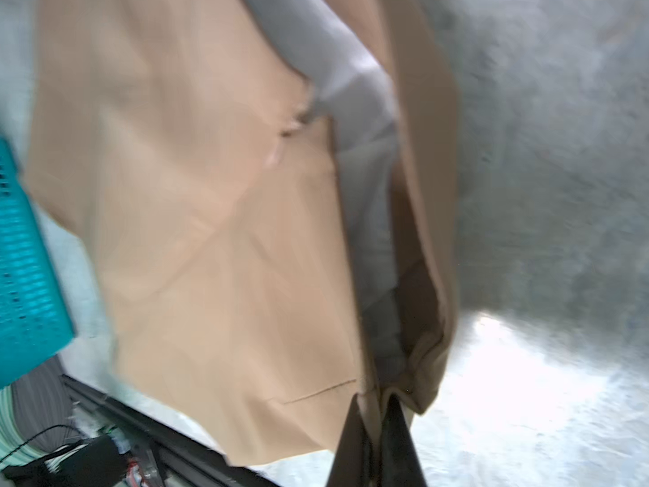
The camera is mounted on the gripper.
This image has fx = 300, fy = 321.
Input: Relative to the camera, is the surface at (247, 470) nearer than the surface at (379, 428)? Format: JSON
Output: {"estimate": false}
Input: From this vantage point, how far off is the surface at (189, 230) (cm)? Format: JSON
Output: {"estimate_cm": 17.9}
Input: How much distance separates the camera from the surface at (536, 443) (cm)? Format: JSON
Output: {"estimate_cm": 10.8}
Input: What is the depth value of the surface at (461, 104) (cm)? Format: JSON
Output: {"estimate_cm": 9.8}
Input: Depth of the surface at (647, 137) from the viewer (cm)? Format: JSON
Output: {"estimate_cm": 7.0}
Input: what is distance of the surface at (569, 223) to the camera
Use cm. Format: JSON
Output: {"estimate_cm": 8.6}
